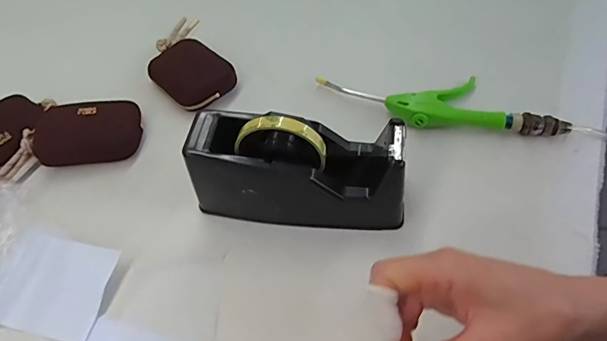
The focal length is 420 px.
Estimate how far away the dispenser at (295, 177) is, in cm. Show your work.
Edges: (181, 153), (405, 166)
True size ≈ 21.3 cm
Size in pixels = √((405 − 181)² + (166 − 153)²) = 224 px
Depth = focal length × true size ÷ size in pixels = 420 × 21.3 ÷ 224 = 39.9 cm
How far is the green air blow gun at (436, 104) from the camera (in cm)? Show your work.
Edges: (316, 79), (571, 130)
True size ≈ 29.9 cm
Size in pixels = √((571 − 316)² + (130 − 79)²) = 260 px
Depth = focal length × true size ÷ size in pixels = 420 × 29.9 ÷ 260 = 48.3 cm
